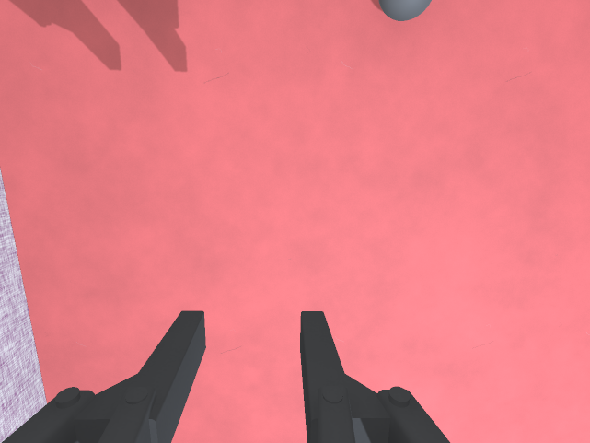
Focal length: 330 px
### Depth reading at point (9, 42), in centimetres? No need to be exact. Return JSON.
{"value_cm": 25}

### Work out which of point (220, 43) and point (402, 330) is closer to the camera. Return JSON.
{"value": "point (220, 43)"}

### Distance between point (458, 255) and point (9, 42) please
(Unit: centimetres) No need to be exact. Return JSON.
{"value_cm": 42}

### Measure point (220, 43) to point (226, 119), straight line. (Unit: centimetres) No need to be exact. Return JSON.
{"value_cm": 6}

### Point (388, 215): less than 20 centimeters from camera? Return JSON.
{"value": false}

### how about point (567, 32), is it farther than 60 centimeters from the camera
Return JSON.
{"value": false}

### What distance is point (226, 119) from the camera at, in centimetres? No need to be exact. Return JSON.
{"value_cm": 27}

